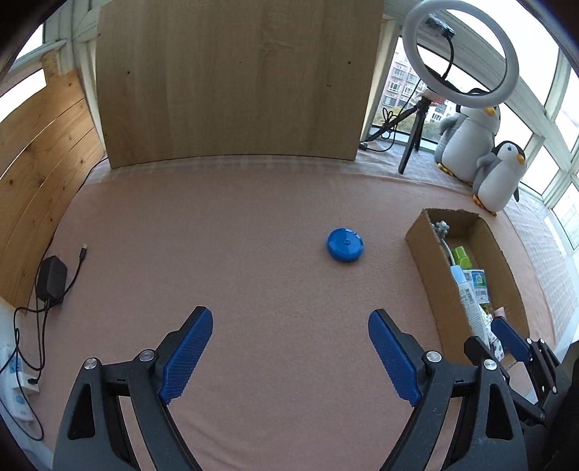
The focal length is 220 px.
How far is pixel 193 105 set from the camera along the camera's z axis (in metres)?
0.321

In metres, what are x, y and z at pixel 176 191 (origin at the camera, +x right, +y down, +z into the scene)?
(-0.194, -0.095, 0.337)

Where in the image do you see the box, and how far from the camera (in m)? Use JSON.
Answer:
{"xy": [419, 232], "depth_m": 0.287}

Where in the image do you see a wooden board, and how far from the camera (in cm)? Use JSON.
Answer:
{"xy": [239, 79], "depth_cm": 30.2}

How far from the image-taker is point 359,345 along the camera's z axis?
228 mm

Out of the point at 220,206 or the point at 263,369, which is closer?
the point at 263,369

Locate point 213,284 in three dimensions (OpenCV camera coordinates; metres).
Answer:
(-0.092, 0.045, 0.253)

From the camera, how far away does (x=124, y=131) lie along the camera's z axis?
1.044ft

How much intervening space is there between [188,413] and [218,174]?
364 mm

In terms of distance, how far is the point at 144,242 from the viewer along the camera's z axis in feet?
0.895

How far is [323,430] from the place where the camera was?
170 mm

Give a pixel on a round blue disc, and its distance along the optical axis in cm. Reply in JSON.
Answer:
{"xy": [345, 244], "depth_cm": 29.1}

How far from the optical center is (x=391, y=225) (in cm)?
34.0

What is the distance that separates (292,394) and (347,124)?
17.72 inches

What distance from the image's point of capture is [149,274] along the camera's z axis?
0.809 ft

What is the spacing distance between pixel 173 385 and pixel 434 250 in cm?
31.0

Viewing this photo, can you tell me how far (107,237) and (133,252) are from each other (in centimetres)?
7.2

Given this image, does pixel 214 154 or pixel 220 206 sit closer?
pixel 220 206

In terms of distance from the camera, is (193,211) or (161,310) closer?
(161,310)

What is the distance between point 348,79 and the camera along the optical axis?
31.6 cm
